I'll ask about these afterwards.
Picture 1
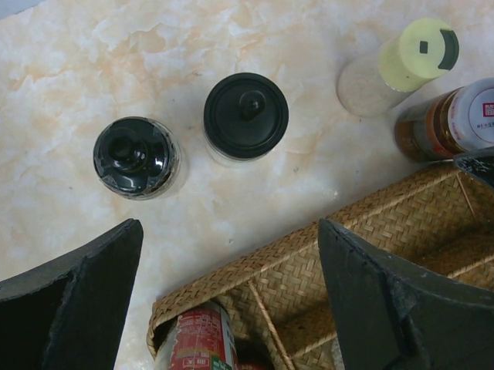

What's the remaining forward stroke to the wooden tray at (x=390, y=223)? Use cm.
around 11.7 cm
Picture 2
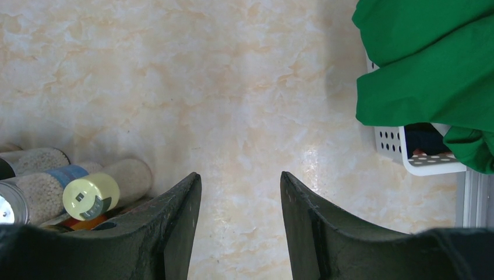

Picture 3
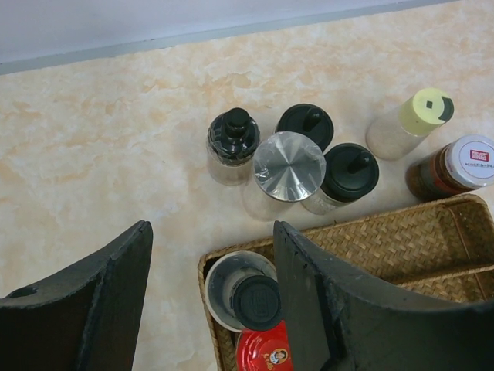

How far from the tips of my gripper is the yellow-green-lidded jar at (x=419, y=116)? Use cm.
around 34.3 cm
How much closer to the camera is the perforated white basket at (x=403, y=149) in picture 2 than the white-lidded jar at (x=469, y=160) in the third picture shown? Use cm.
10.6 cm
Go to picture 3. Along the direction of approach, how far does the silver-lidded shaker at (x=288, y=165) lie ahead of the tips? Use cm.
around 13.5 cm
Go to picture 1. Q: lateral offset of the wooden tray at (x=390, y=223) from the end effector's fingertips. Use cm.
17.3 cm right
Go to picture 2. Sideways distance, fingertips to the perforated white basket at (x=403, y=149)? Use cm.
17.1 cm right
